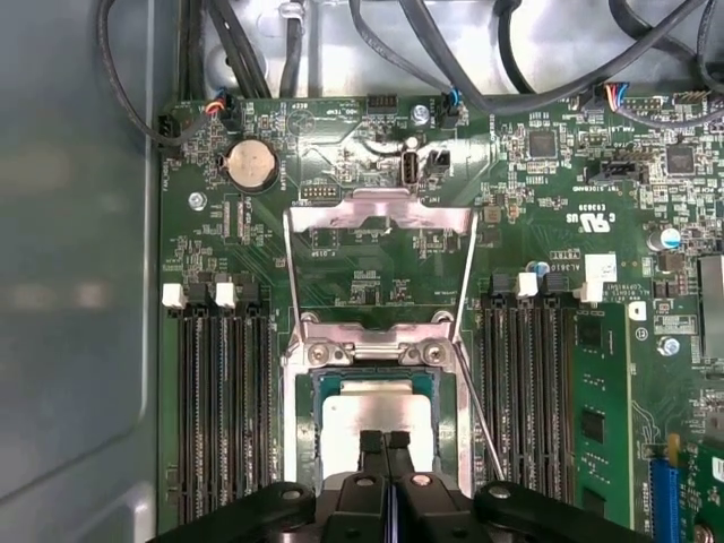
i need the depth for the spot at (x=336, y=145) 0.190 m.
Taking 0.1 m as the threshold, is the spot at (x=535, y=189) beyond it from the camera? Yes.
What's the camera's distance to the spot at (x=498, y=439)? 0.180 m.
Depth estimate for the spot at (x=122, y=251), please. 0.166 m.
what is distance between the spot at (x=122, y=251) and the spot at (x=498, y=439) 0.163 m.
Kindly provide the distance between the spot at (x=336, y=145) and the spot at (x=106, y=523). 0.165 m.
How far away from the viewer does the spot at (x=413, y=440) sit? 0.172 m.
